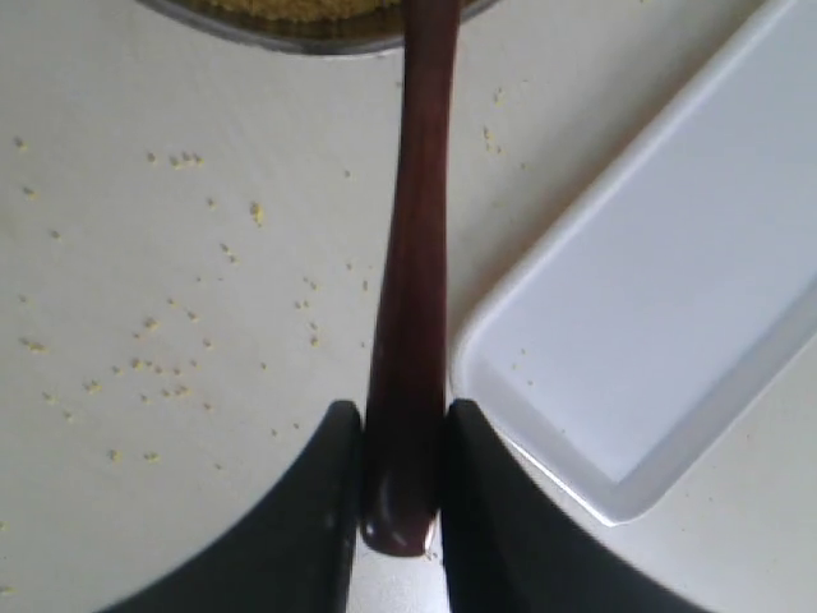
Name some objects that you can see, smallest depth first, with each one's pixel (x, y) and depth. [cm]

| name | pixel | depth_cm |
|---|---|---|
| metal bowl | [378, 31] | 12.7 |
| yellow grain crumb | [257, 212] | 19.6 |
| white plastic tray | [677, 287] | 29.8 |

